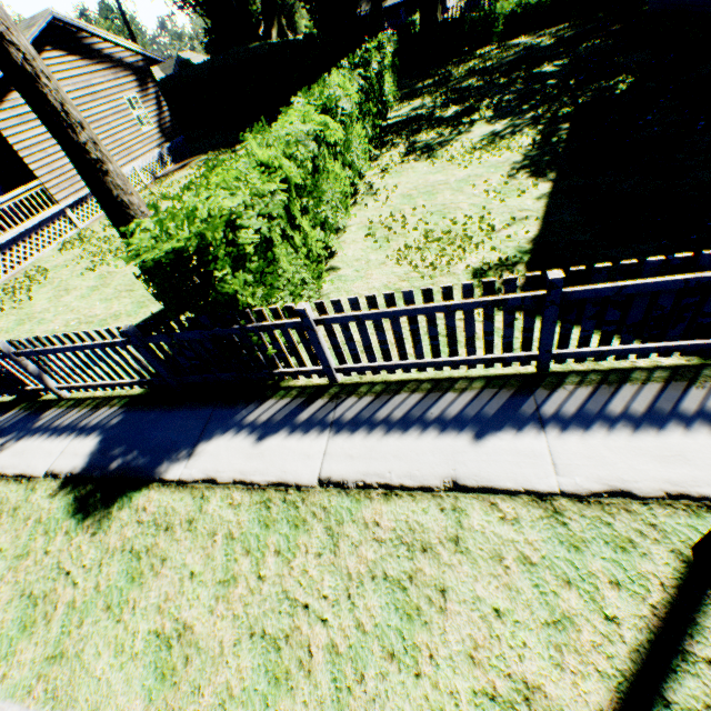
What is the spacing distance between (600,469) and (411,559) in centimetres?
180

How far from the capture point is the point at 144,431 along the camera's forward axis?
4.91 m

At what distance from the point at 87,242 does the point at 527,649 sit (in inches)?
663

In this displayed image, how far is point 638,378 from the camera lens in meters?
3.59

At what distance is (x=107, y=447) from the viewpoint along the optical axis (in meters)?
4.88

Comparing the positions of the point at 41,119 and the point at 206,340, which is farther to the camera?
the point at 41,119

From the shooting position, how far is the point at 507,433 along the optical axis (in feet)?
11.6

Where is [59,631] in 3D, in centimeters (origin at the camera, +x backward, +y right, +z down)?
(-326, -272, 253)

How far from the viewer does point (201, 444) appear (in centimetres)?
447

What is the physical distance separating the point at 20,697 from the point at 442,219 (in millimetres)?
8523

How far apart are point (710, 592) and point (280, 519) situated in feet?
10.8

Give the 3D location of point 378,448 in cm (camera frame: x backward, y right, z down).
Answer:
(-379, 24, 99)

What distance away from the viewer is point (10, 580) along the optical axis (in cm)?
378

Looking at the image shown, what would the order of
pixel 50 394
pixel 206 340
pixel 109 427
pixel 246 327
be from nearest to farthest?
pixel 246 327 < pixel 206 340 < pixel 109 427 < pixel 50 394

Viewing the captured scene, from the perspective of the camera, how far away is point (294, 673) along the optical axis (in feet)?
8.56

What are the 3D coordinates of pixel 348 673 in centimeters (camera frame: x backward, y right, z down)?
(-253, -5, 227)

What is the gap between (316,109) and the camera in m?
7.81

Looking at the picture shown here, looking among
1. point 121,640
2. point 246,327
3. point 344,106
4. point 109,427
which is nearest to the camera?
point 121,640

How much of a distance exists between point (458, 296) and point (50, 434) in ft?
21.5

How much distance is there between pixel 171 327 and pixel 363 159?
7.84m

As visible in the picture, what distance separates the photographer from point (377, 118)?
1182 centimetres

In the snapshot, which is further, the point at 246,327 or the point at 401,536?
the point at 246,327

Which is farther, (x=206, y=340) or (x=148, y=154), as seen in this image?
(x=148, y=154)
